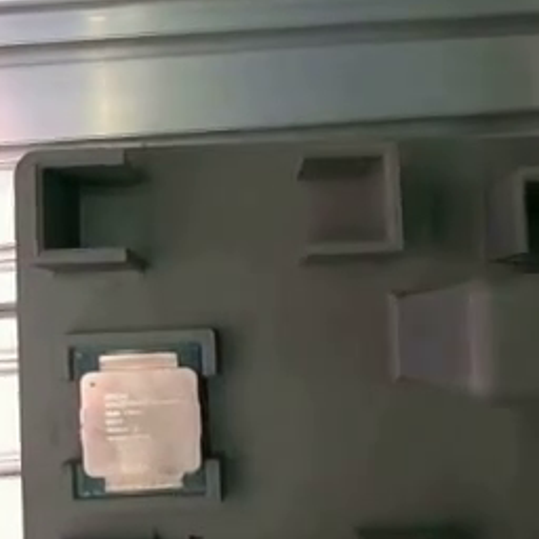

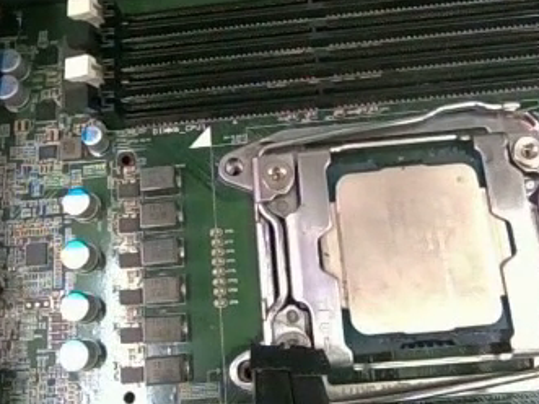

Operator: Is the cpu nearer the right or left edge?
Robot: Right.
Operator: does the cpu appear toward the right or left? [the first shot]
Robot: Left.
